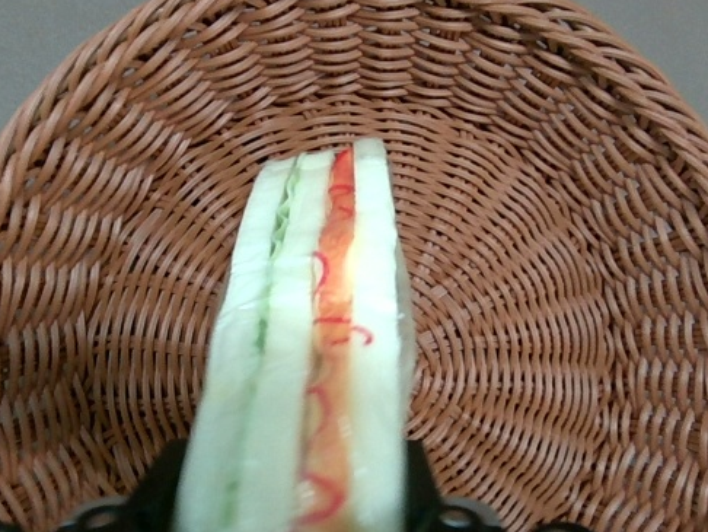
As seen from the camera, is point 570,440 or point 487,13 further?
point 570,440

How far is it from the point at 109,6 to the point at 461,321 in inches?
7.68

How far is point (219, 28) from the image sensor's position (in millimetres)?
190

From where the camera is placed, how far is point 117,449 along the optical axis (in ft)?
0.71

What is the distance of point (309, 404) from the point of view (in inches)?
5.55

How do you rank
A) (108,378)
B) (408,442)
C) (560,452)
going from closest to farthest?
(408,442) < (108,378) < (560,452)

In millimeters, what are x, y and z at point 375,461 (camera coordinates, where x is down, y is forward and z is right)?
(47, 135, 5)

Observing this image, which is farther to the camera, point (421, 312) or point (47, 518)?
point (421, 312)

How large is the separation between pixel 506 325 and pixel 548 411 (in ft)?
0.14

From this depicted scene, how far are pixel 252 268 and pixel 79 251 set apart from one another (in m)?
0.08

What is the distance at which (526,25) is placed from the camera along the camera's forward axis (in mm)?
198

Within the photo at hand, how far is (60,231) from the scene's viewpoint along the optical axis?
195mm

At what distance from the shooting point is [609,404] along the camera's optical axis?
0.816 feet

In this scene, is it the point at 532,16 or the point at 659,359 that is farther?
the point at 659,359

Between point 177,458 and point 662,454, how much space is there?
7.48 inches

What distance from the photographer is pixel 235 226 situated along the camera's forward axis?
226 millimetres

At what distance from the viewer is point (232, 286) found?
0.17 metres

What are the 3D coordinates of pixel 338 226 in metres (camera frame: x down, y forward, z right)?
(-0.012, 0.174, -0.005)

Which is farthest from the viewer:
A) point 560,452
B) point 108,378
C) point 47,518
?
point 560,452

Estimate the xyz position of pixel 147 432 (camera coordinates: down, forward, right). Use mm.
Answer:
(66, 221, -82)

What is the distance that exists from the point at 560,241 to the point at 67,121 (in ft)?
0.64

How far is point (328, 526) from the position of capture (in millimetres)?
126

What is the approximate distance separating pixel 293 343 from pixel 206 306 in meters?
0.09
